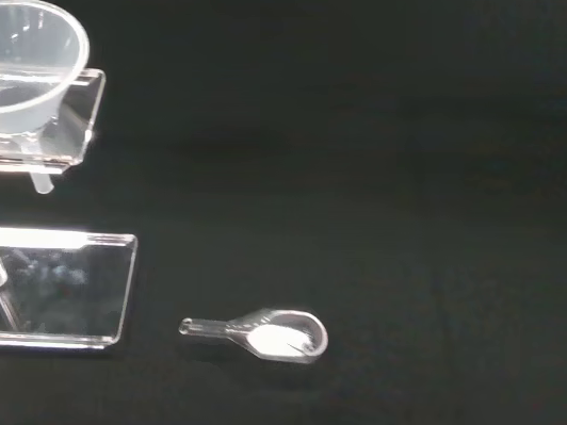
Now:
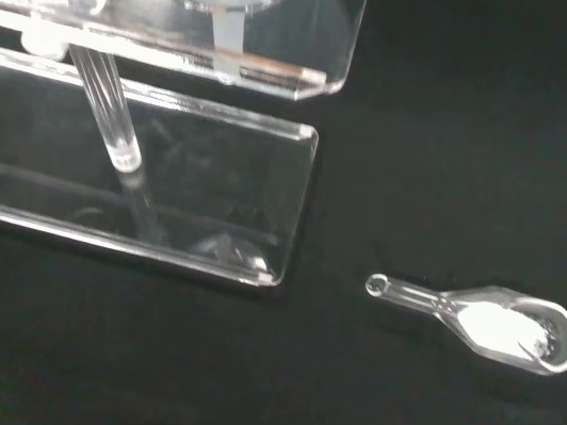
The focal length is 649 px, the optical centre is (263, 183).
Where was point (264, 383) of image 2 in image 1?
[112, 412]
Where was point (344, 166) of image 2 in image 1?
[159, 257]
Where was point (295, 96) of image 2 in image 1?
[61, 170]
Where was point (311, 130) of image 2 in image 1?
[132, 236]
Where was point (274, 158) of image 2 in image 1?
[107, 260]
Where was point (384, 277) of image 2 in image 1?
[189, 319]
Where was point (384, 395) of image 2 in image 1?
[200, 401]
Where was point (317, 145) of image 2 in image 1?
[137, 246]
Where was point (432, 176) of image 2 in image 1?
[220, 252]
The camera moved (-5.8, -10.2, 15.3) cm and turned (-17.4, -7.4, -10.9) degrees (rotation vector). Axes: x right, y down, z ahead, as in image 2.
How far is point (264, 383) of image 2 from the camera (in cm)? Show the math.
Match in image 1: (112, 412)
Lens distortion: small
With the camera's turn undone = (112, 412) rotated by (17.4, 7.4, 10.9) degrees = (184, 182)
Disparity in y = 182 − 383 = -201 px
Pixels from centre = 182 − 183 = -1 px
Depth = (focal length × move down − pixels from centre × move ahead) ÷ disparity = (649 × (-10.2) − (-1) × 15.3) ÷ (-201) = (-6619.8 − (-15.3)) ÷ (-201) = -6604.5 ÷ (-201) = 32.9 cm
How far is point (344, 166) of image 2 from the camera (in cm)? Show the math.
Match in image 1: (159, 257)
Lens distortion: small
With the camera's turn undone = (159, 257) rotated by (17.4, 7.4, 10.9) degrees = (250, 46)
Disparity in y = 46 − 166 = -120 px
Pixels from centre = 46 − 183 = -137 px
Depth = (focal length × move down − pixels from centre × move ahead) ÷ disparity = (649 × (-10.2) − (-137) × 15.3) ÷ (-120) = (-6619.8 − (-2096.1)) ÷ (-120) = -4523.7 ÷ (-120) = 37.7 cm
